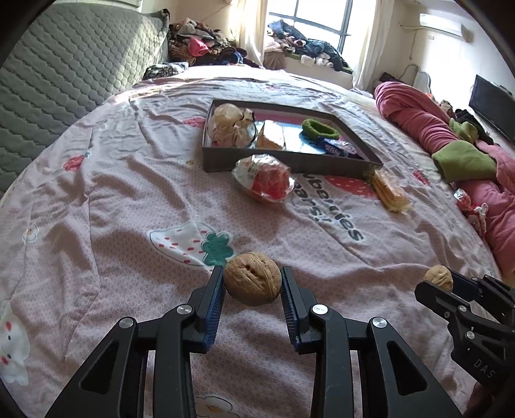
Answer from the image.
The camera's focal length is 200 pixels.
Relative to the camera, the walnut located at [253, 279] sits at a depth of 102 mm.
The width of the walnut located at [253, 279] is 31 mm.
